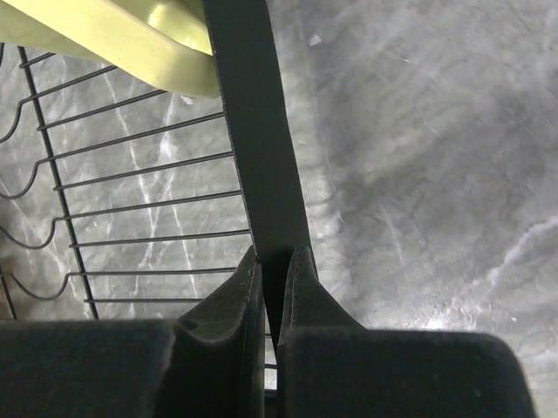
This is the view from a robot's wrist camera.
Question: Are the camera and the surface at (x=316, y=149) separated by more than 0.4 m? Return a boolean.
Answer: false

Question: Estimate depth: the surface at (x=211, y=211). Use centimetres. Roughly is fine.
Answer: around 21 cm

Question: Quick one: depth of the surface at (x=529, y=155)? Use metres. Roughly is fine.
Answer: around 0.14 m

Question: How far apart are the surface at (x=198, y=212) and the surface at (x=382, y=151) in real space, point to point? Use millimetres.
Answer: around 108 mm

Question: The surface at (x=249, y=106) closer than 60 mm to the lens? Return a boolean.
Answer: false

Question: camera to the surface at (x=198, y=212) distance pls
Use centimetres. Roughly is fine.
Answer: around 22 cm

